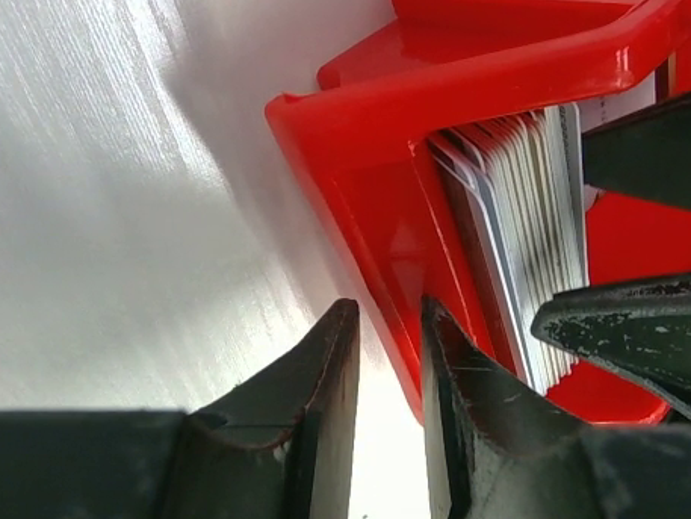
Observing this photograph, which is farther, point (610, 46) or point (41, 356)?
point (41, 356)

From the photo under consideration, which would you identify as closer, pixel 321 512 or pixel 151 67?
pixel 321 512

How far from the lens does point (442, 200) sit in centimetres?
12.3

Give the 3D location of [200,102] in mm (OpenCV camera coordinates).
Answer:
(-32, -35, 131)

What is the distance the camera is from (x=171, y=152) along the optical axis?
0.132 meters

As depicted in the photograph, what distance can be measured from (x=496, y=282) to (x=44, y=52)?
102 millimetres

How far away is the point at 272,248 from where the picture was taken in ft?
0.519

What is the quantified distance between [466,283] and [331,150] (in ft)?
0.149

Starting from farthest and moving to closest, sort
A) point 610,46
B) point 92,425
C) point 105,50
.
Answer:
1. point 105,50
2. point 610,46
3. point 92,425

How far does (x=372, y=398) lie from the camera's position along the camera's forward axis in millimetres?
208

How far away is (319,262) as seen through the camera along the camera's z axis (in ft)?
0.556

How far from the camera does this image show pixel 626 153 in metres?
0.158

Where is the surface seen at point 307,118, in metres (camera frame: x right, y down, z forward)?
(-0.007, -0.027, 0.114)

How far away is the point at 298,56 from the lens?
0.141 meters

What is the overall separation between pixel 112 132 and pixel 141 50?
1.8 cm

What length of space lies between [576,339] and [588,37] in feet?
0.213

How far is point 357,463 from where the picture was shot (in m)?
0.217

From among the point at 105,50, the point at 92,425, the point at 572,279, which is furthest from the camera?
the point at 572,279

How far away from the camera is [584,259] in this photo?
0.146m

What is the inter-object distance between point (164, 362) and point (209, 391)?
18 millimetres

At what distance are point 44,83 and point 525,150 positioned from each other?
0.094m

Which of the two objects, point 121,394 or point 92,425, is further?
point 121,394

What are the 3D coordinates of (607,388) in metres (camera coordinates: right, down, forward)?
(0.076, 0.037, 0.167)
